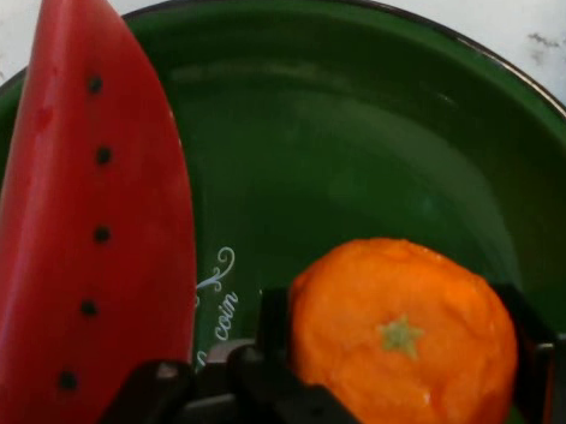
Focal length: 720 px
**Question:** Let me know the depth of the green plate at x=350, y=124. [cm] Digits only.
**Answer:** 23.1

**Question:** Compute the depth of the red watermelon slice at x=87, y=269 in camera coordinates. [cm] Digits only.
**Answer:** 15.9

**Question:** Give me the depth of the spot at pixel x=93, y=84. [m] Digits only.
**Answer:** 0.162

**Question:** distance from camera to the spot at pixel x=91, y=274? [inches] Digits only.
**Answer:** 6.3

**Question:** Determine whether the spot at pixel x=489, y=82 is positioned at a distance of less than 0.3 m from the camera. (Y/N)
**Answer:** Y

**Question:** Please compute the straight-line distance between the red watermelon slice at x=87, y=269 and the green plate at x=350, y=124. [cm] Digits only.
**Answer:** 10.5

